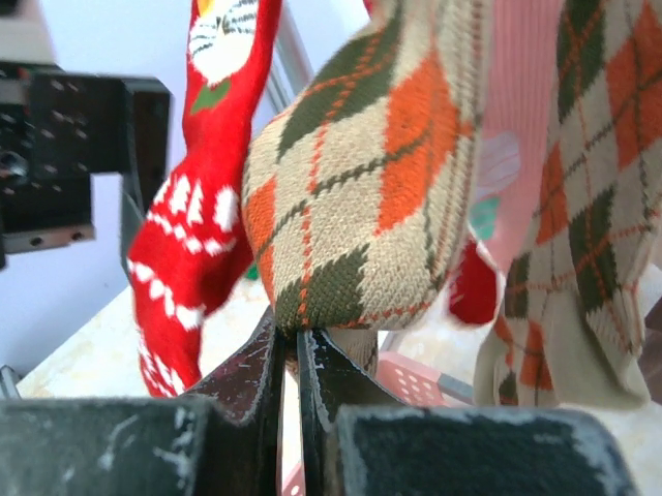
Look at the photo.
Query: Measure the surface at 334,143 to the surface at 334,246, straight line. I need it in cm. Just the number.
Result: 2.6
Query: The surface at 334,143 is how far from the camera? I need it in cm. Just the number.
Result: 11.1
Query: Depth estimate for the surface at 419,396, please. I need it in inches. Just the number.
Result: 16.8
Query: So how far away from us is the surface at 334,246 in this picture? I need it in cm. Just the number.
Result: 10.8
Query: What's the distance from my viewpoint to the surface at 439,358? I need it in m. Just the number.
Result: 0.499
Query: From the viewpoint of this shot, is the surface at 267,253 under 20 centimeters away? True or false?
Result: true
